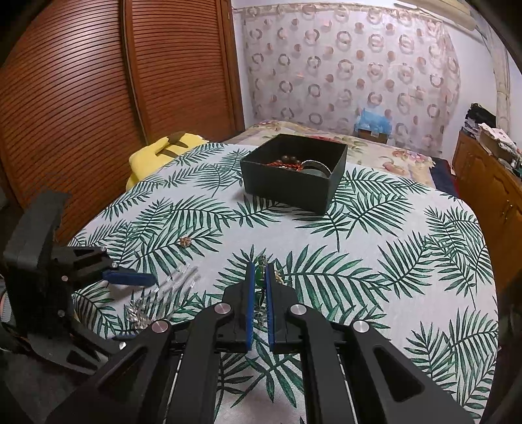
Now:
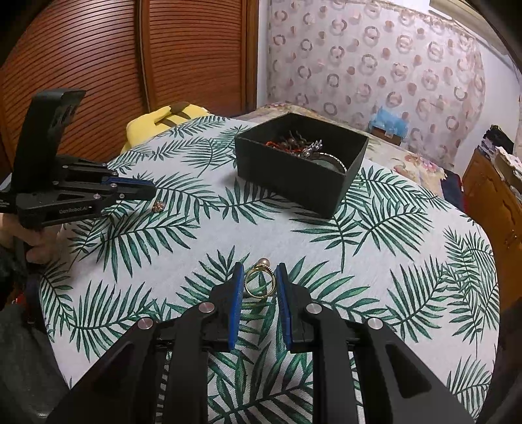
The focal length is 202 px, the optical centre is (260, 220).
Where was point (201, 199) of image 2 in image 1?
[219, 214]
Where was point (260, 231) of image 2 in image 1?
[271, 231]
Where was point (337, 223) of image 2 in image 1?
[330, 217]
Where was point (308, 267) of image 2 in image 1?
[312, 252]
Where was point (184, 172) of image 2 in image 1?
[199, 194]
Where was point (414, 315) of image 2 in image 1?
[405, 277]
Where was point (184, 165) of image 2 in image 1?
[197, 189]
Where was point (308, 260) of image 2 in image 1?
[311, 246]
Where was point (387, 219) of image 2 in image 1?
[371, 208]
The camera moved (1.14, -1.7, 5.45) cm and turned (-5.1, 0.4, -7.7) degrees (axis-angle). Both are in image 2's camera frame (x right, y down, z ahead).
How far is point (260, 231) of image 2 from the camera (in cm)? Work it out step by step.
In image 1: (271, 231)
Lens distortion: small
Without the rotation = (271, 231) rotated by (5.1, -0.4, 7.7) degrees = (269, 214)
Disparity in y = 214 − 231 = -17 px
Pixels from centre = 214 − 220 = -6 px
Depth = (focal length × move down − pixels from centre × move ahead) ÷ disparity = (202 × (-1.7) − (-6) × 5.45) ÷ (-17) = (-343.4 − (-32.7)) ÷ (-17) = -310.7 ÷ (-17) = 18.3 cm
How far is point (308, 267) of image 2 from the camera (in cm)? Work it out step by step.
In image 1: (312, 252)
Lens distortion: small
Without the rotation = (312, 252) rotated by (5.1, -0.4, 7.7) degrees = (306, 240)
Disparity in y = 240 − 267 = -27 px
Pixels from centre = 240 − 220 = 20 px
Depth = (focal length × move down − pixels from centre × move ahead) ÷ disparity = (202 × (-1.7) − 20 × 5.45) ÷ (-27) = (-343.4 − 109) ÷ (-27) = -452.4 ÷ (-27) = 16.8 cm
